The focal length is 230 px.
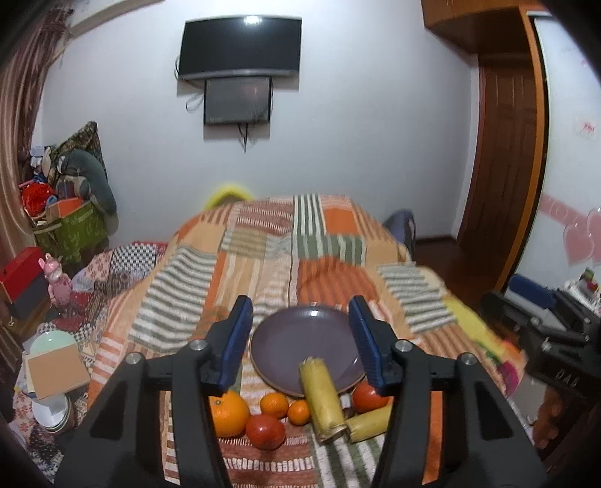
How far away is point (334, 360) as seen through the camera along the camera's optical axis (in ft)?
1.061

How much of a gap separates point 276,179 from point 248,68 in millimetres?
752

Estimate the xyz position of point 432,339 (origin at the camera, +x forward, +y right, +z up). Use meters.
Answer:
(0.346, 0.240, -0.178)

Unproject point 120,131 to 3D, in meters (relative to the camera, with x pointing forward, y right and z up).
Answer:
(1.027, -1.185, 0.720)

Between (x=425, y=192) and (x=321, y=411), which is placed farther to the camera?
(x=425, y=192)

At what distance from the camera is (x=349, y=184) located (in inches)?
62.52

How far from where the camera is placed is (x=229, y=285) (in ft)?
1.597

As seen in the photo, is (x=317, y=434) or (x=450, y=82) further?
(x=450, y=82)

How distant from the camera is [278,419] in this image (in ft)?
0.753

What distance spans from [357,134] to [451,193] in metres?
1.165

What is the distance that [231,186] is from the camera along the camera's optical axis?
55.27 inches

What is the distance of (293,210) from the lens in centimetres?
79.4

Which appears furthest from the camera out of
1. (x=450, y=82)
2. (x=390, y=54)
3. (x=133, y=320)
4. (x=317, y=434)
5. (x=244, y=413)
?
(x=450, y=82)

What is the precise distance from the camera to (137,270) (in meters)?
0.731

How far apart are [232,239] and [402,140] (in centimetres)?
151.7

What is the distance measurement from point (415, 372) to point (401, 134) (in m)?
1.808

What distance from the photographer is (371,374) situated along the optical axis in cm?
7.8

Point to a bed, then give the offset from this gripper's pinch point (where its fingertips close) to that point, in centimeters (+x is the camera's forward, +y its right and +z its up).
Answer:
(300, 240), offset (53.3, -0.2, 3.9)
